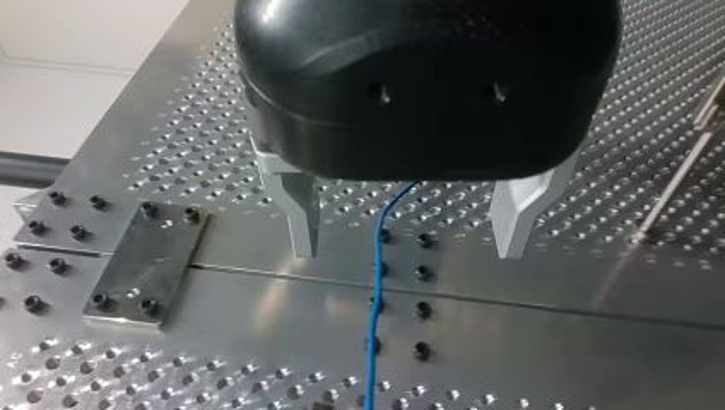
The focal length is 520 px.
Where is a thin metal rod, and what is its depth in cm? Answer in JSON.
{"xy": [28, 171], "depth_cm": 44.8}
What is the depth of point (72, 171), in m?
0.407
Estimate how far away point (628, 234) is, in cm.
39.9
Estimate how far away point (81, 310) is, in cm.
32.5
